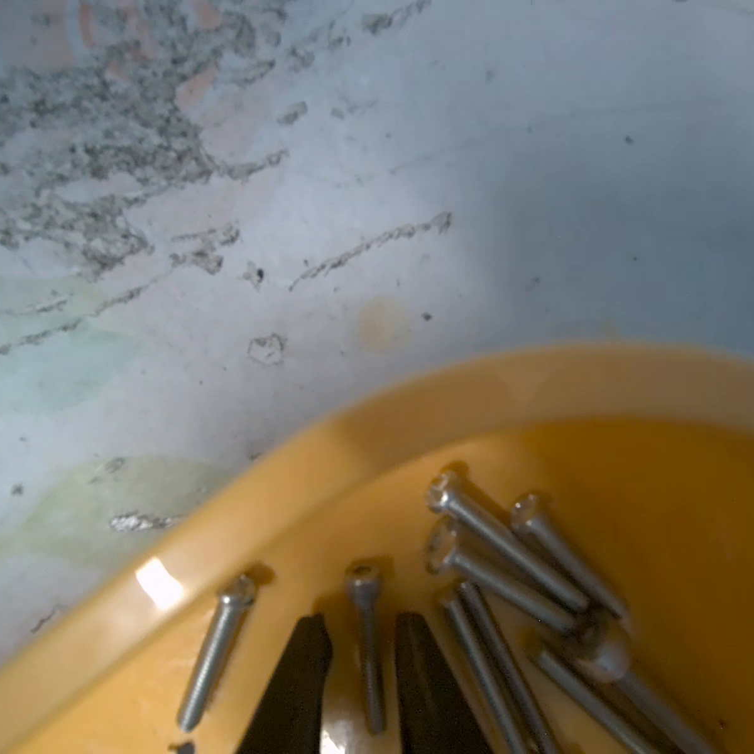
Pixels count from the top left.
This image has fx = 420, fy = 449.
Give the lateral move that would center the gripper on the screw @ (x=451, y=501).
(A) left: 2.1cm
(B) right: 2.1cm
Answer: B
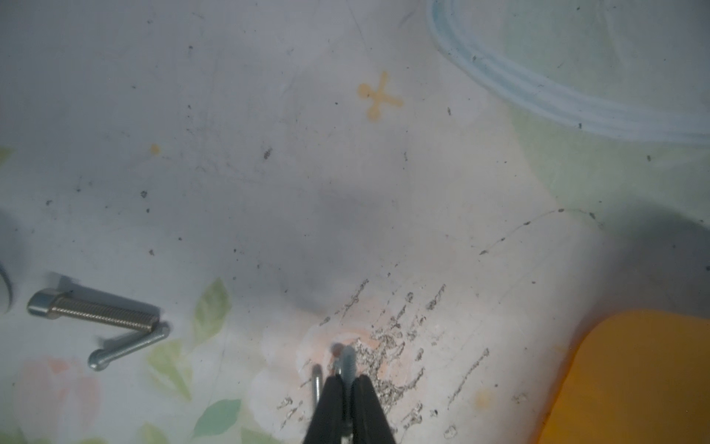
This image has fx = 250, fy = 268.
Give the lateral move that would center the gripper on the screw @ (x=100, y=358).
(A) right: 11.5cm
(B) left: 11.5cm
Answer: B
